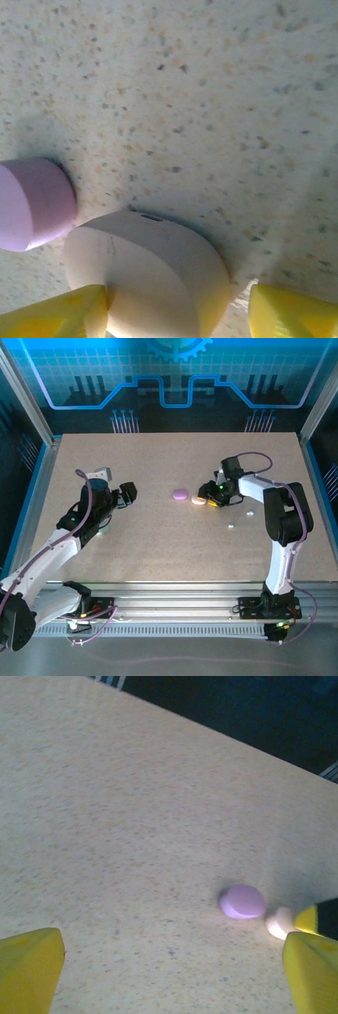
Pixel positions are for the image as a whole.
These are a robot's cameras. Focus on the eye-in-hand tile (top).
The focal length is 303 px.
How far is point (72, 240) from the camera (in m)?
0.102
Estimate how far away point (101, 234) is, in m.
0.092
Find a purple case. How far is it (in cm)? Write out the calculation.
Pixel: (22, 202)
Edges: (14, 160), (33, 247)
Apparent size = √((33 − 14)² + (247 − 160)²) = 89 px
Physical size ≈ 3.7 cm
Depth = focal length × physical size / apparent size = 303 × 3.7 / 89 = 12.6 cm
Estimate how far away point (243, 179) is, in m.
0.086
